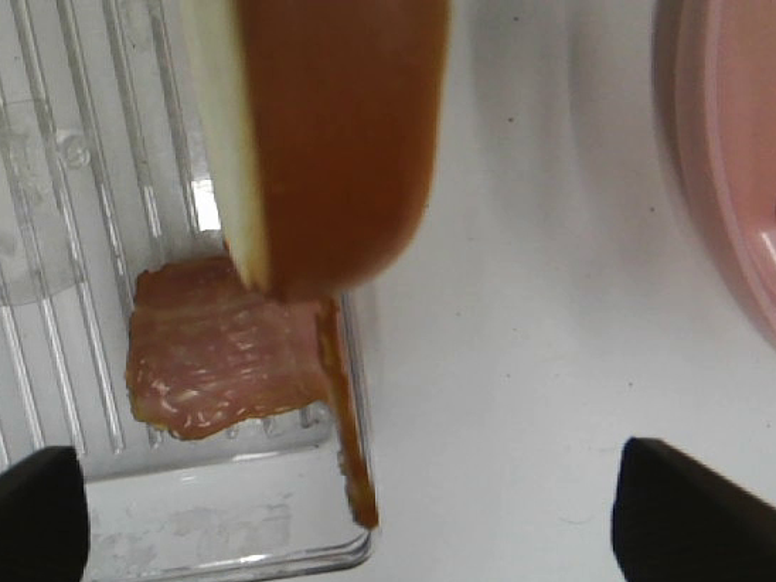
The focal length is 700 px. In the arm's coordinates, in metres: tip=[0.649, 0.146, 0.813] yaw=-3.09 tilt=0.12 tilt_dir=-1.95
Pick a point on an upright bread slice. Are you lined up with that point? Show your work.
Upright bread slice: pixel (326, 128)
Spot straight below the gripper: (334, 381)
Gap right in the image ≈ -0.006 m
Gap up in the image ≈ 0.060 m
Image right, in the arm's axes = (cos(yaw), sin(yaw)) = (cos(-3.09), sin(-3.09)) = (-0.999, -0.052)
Image up, in the arm's axes = (-sin(yaw), cos(yaw)) = (0.052, -0.999)
Move = gap right * image right + gap up * image up = -0.006 * (-0.999, -0.052) + 0.060 * (0.052, -0.999) = (0.009, -0.060) m
Target = tip + move = (0.649, 0.146) + (0.009, -0.060) = (0.658, 0.086) m
Distance to move = sqrt(0.009^2 + (-0.060)^2) = 0.061 m
Lined up (within 0.02 m)? 0.061 >= 0.02, so no
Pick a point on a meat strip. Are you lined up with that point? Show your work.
Meat strip: pixel (227, 361)
Spot straight below the gripper: (334, 381)
Gap right in the image ≈ -0.027 m
Gap up in the image ≈ 0.001 m
Image right, in the arm's axes = (cos(yaw), sin(yaw)) = (cos(-3.09), sin(-3.09)) = (-0.999, -0.052)
Image up, in the arm's axes = (-sin(yaw), cos(yaw)) = (0.052, -0.999)
Move = gap right * image right + gap up * image up = -0.027 * (-0.999, -0.052) + 0.001 * (0.052, -0.999) = (0.027, 0.000) m
Target = tip + move = (0.649, 0.146) + (0.027, 0.000) = (0.676, 0.146) m
Distance to move = sqrt(0.027^2 + 0.000^2) = 0.027 m
Lined up (within 0.02 m)? 0.027 >= 0.02, so no
